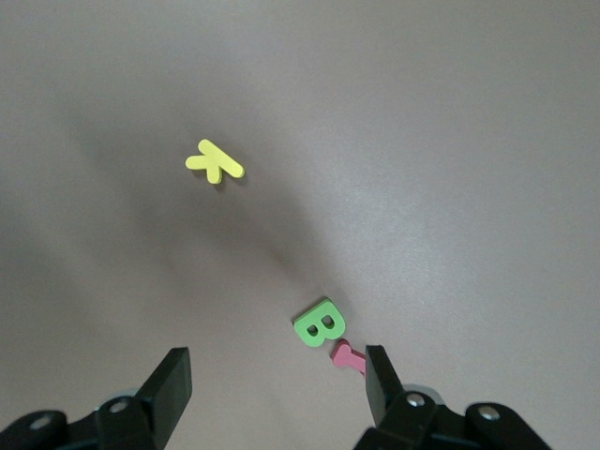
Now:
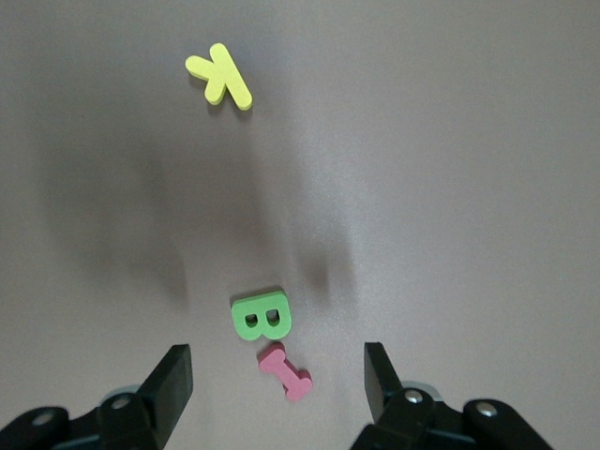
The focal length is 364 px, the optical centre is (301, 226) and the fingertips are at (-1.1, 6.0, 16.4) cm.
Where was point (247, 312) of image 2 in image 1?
[306, 325]
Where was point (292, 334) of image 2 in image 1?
[348, 329]
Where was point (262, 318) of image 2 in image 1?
[320, 325]
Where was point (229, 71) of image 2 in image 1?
[218, 156]
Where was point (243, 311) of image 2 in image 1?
[303, 325]
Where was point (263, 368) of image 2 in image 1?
[338, 363]
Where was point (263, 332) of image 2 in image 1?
[326, 336]
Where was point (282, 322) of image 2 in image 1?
[337, 323]
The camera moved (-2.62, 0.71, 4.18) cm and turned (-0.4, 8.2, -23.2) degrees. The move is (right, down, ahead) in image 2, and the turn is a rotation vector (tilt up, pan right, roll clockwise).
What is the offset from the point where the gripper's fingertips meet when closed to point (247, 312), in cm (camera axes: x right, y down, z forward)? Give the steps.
Same point in image 1: (306, 325)
Lens distortion: small
With the camera's turn undone = (306, 325) rotated by (0.4, -8.2, 23.2) degrees = (215, 307)
Shift in x = 215 − 247 = -32 px
Pixels from centre = 215 − 301 = -86 px
Depth = (focal length × move right − pixels from centre × move ahead) ÷ shift = (364 × (-2.62) − (-86) × 4.18) ÷ (-32) = (-953.68 − (-359.48)) ÷ (-32) = -594.2 ÷ (-32) = 18.6 cm
Right of the camera = (x − centre x) × depth ÷ focal length = (247 − 301) × 18.6 ÷ 364 = -2.8 cm
Down from the camera = (y − centre y) × depth ÷ focal length = (312 − 226) × 18.6 ÷ 364 = 4.4 cm
From the fingertips = (right, down, depth) − fingertips = (-2.8, 4.4, 18.6) − (-1.1, 6.0, 16.4) = (-1.7, -1.6, 2.2) cm
Between the fingers? no
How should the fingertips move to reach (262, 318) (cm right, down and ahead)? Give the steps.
Same point in image 1: (320, 325)
Lens distortion: small
With the camera's turn undone = (320, 325) rotated by (0.4, -8.2, 23.2) degrees = (229, 312)
Shift in x = 229 − 262 = -33 px
Pixels from centre = 229 − 301 = -72 px
Depth = (focal length × move right − pixels from centre × move ahead) ÷ shift = (364 × (-2.62) − (-72) × 4.18) ÷ (-33) = (-953.68 − (-300.96)) ÷ (-33) = -652.72 ÷ (-33) = 19.8 cm
Right of the camera = (x − centre x) × depth ÷ focal length = (262 − 301) × 19.8 ÷ 364 = -2.1 cm
Down from the camera = (y − centre y) × depth ÷ focal length = (318 − 226) × 19.8 ÷ 364 = 5.0 cm
From the fingertips = (right, down, depth) − fingertips = (-2.1, 5.0, 19.8) − (-1.1, 6.0, 16.4) = (-1.0, -1.0, 3.4) cm
Between the fingers? no
